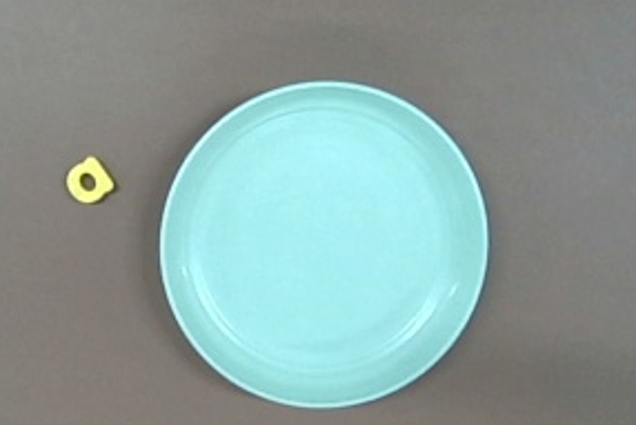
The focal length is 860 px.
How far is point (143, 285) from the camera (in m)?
0.554
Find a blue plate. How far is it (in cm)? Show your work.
Pixel: (325, 216)
Opposite edges: (161, 244), (488, 244)
Size in the image = 488 - 161 = 327 px
Physical size ~ 19.9 cm
Distance = focal length * physical size / size in the image = 860 * 19.9 / 327 = 52.3 cm
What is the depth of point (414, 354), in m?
0.542
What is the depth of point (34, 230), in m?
0.549
